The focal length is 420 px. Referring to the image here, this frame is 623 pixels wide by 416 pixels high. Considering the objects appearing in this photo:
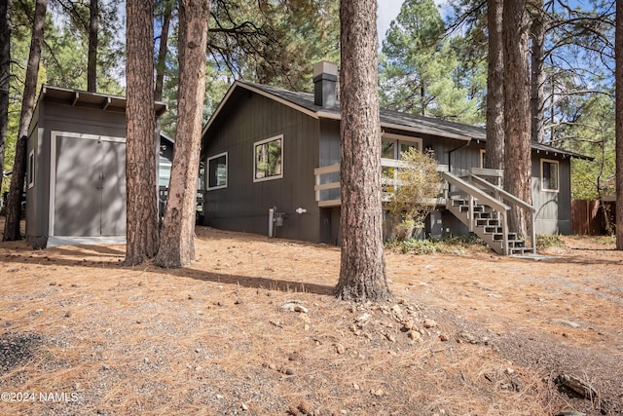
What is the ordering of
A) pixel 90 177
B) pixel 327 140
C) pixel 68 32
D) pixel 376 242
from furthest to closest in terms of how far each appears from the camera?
pixel 68 32, pixel 327 140, pixel 90 177, pixel 376 242

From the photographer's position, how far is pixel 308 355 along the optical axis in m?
2.81

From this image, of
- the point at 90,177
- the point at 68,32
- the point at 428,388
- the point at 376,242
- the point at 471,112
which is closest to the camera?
the point at 428,388

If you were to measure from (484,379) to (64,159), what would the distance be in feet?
27.5

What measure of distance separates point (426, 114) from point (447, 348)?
70.8ft

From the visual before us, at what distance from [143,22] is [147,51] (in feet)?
1.27

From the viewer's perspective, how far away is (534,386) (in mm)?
2768

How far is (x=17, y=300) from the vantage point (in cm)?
346

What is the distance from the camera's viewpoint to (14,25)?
1230 cm

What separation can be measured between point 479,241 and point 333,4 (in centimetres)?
659

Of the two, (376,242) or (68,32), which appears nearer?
(376,242)

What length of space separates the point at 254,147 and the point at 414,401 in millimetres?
10498

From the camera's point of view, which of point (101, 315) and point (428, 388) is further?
point (101, 315)

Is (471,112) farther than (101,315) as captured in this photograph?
Yes

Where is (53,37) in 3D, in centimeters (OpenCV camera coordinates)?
(-860, -567, 1398)

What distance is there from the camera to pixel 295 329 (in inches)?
123

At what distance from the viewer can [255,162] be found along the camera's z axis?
40.4ft

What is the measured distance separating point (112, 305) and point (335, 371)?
1893 millimetres

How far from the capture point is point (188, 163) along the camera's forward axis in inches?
207

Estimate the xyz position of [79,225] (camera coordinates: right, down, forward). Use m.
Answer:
(-4.60, 0.35, 8.33)

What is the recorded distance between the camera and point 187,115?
5.30m

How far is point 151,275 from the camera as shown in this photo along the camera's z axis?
4.55 metres

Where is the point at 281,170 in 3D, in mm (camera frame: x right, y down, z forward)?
(-794, -989, 11234)
